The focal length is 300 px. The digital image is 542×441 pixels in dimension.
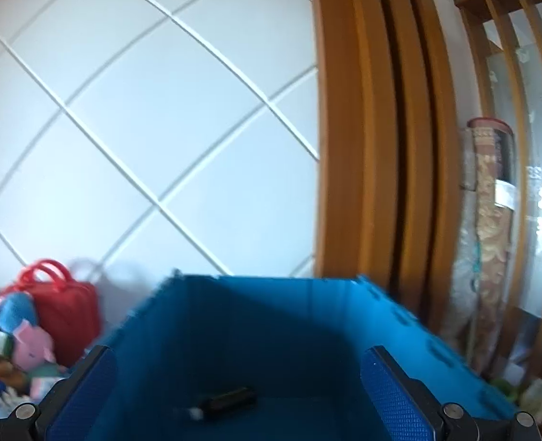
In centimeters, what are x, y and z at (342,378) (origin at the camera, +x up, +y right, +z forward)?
(-32.2, 15.8, 54.2)

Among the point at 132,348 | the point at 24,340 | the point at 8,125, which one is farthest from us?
the point at 8,125

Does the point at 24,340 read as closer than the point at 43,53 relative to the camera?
Yes

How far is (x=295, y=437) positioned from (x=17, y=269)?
887mm

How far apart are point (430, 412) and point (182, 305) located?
21.46 inches

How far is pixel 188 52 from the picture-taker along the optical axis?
0.738m

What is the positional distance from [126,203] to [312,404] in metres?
0.689

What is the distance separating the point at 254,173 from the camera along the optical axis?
0.810m

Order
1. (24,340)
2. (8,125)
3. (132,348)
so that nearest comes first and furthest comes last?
1. (132,348)
2. (24,340)
3. (8,125)

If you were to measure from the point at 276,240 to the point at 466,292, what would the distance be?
0.667 metres

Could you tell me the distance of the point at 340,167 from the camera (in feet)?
2.465

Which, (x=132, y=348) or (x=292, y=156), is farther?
(x=292, y=156)

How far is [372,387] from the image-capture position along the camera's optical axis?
0.092 meters

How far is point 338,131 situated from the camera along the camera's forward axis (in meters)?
0.744

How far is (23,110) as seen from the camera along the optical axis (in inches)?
24.25

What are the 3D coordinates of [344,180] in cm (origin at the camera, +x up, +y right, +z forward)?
(10.7, 19.4, 75.7)

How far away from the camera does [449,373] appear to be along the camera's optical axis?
24.2 cm

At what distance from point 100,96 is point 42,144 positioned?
219 millimetres

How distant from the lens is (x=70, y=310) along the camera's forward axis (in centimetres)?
56.1

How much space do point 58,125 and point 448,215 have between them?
1.195 meters

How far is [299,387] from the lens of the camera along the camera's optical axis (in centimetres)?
58.9

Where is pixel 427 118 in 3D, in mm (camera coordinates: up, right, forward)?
(320, 475, 772)
